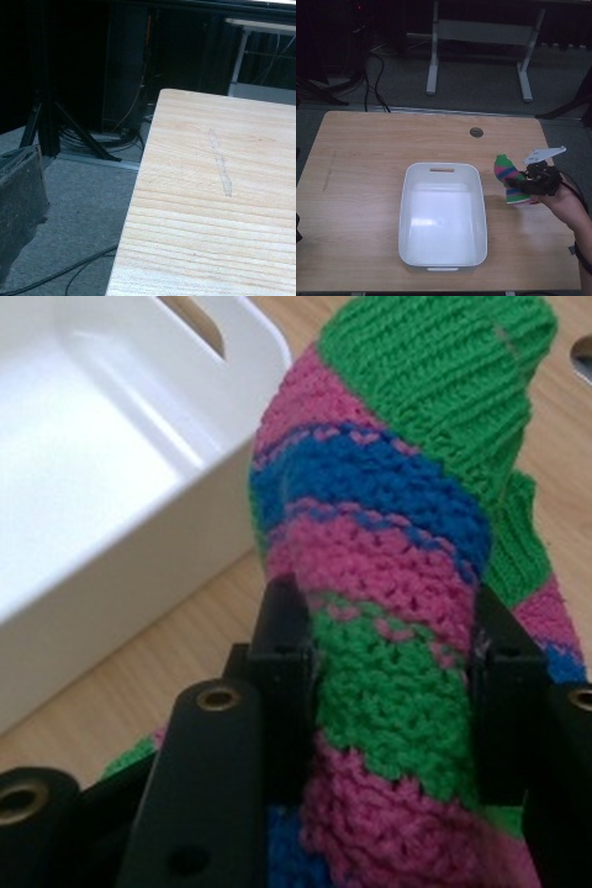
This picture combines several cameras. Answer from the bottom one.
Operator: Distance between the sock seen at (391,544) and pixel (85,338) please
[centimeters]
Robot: 30.3
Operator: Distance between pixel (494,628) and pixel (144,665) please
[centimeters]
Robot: 19.7
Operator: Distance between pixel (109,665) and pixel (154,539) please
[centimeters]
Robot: 7.9
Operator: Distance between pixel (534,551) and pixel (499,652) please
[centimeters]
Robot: 5.9
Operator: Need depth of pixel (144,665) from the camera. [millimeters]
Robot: 248
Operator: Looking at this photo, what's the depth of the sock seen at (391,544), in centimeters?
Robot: 8.4
